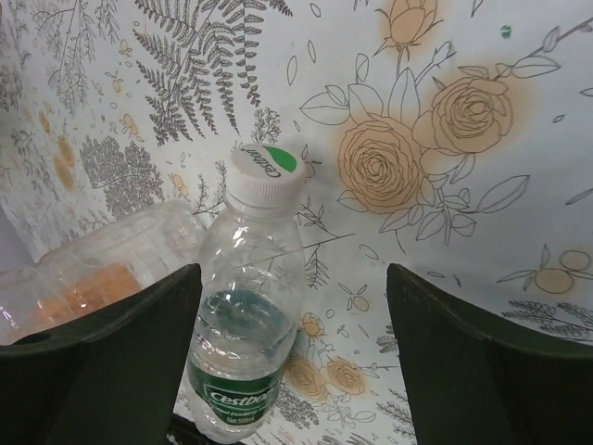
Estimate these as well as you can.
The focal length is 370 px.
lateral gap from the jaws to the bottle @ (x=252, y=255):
0.8 in left
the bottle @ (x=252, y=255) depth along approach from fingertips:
0.7 in
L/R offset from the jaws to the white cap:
0.4 in left
